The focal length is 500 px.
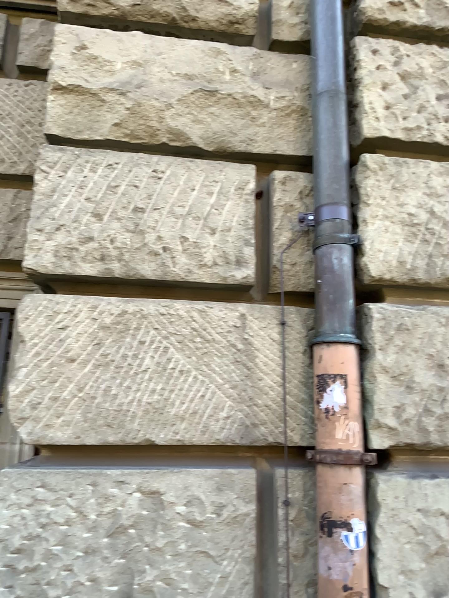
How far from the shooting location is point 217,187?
5.50 ft

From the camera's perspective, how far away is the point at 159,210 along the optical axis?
1616 mm

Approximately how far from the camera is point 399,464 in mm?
1445

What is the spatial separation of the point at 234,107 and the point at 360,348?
0.97 metres

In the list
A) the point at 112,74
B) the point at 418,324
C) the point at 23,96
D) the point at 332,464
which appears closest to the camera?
the point at 332,464

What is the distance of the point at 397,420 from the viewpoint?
4.74 ft

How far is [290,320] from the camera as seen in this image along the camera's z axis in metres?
1.61

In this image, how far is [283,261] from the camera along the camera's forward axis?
1.71 m

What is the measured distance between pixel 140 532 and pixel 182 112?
4.48 feet

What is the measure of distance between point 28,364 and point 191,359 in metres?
0.48

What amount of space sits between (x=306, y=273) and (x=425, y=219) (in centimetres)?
43

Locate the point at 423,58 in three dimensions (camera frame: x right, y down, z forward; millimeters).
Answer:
(742, -871, 1840)

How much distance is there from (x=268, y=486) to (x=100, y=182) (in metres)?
1.10

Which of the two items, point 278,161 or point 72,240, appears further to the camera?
point 278,161

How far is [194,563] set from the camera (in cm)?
140

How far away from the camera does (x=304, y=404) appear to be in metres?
1.57

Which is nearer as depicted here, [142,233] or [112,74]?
[142,233]

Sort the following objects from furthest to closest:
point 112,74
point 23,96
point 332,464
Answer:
1. point 23,96
2. point 112,74
3. point 332,464

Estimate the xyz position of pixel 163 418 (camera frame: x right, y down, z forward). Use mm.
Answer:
(-179, 375, 1478)

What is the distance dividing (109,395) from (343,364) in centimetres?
70

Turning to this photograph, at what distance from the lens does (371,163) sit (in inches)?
65.0

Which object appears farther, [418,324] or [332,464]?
[418,324]

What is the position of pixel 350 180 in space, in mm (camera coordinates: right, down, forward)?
(421, -374, 1640)
